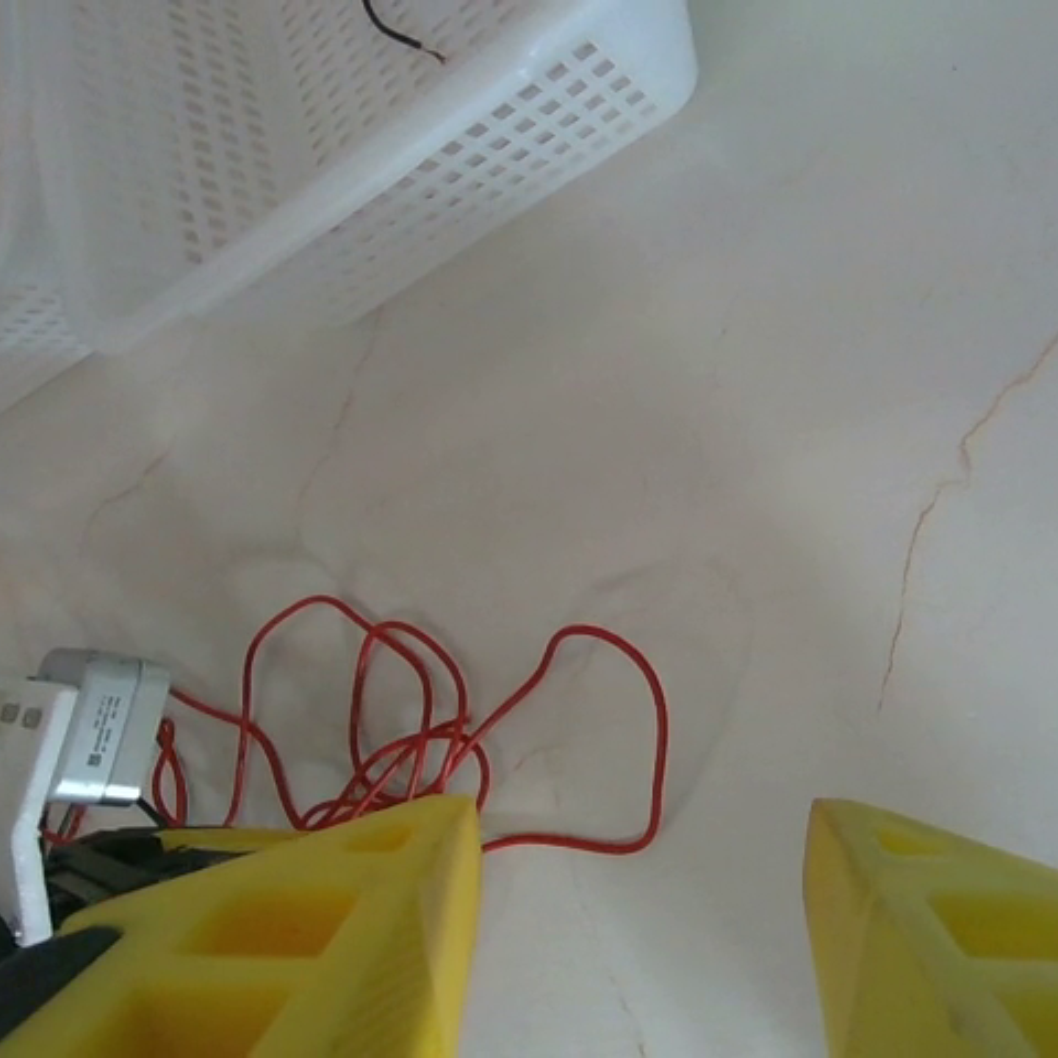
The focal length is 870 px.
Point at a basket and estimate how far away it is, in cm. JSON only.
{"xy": [254, 159], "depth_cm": 39.5}
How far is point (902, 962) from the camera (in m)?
0.06
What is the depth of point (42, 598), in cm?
48.1
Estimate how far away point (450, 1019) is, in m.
0.09
